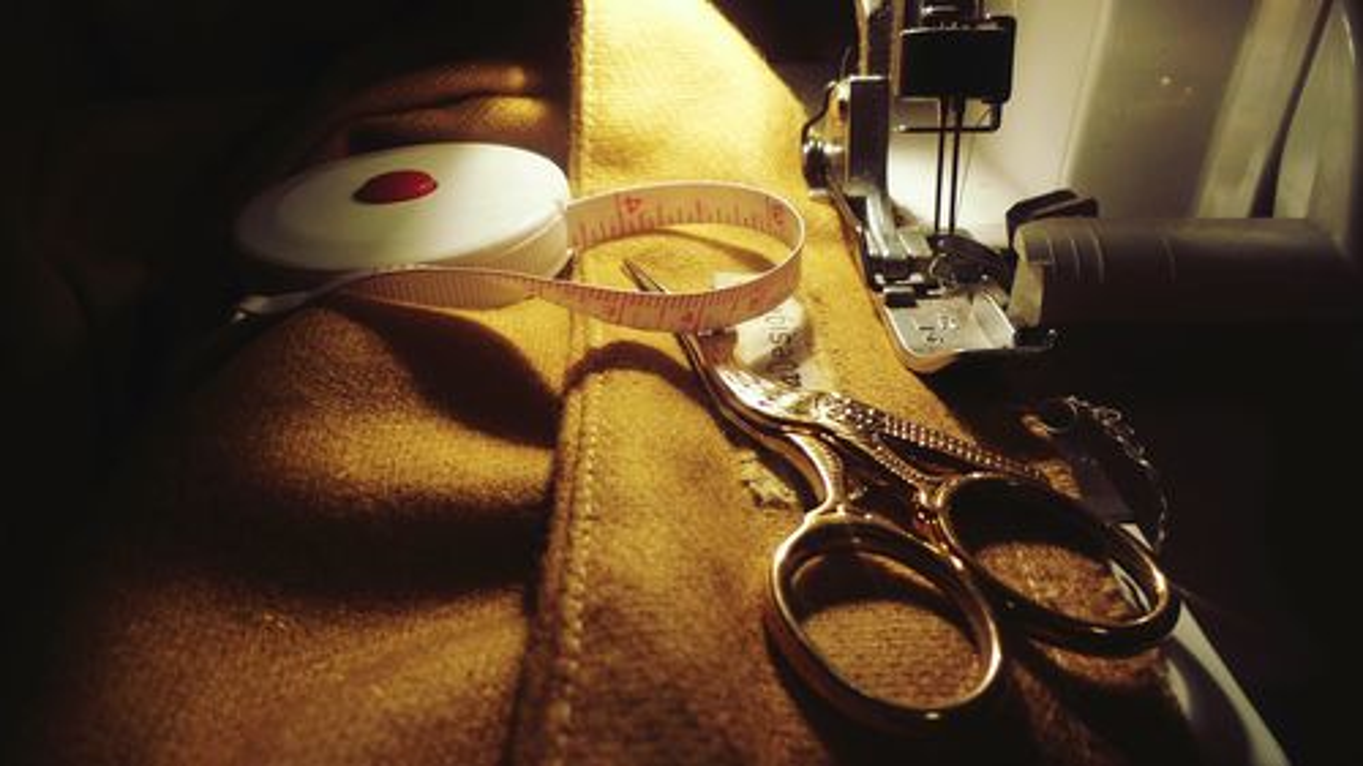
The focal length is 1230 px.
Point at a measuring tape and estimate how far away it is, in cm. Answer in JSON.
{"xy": [494, 235], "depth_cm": 18.7}
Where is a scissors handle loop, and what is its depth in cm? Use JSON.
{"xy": [903, 554], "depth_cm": 14.6}
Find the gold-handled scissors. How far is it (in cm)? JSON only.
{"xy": [917, 538], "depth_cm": 14.9}
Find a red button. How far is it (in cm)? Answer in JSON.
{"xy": [396, 186], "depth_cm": 20.0}
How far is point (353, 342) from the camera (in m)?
0.168
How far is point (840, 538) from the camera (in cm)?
14.7
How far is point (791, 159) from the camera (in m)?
0.249
